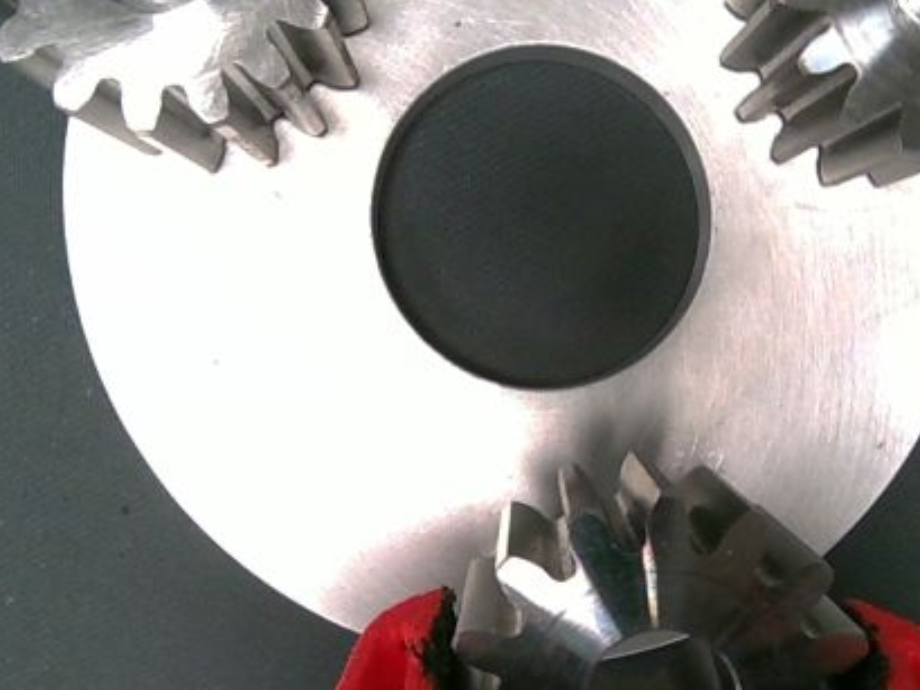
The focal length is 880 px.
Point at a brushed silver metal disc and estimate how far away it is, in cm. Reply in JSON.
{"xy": [336, 452], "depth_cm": 12.7}
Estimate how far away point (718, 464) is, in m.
0.13
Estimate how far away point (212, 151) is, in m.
0.12
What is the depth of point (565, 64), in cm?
13.1
